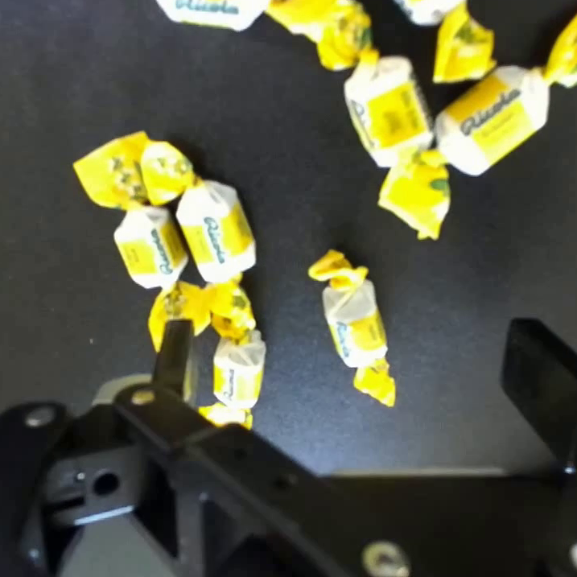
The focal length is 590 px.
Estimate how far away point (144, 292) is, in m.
0.189
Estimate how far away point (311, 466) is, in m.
0.222
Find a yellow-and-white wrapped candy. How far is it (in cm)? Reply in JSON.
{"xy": [356, 327], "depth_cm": 16.8}
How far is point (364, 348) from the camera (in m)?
0.172
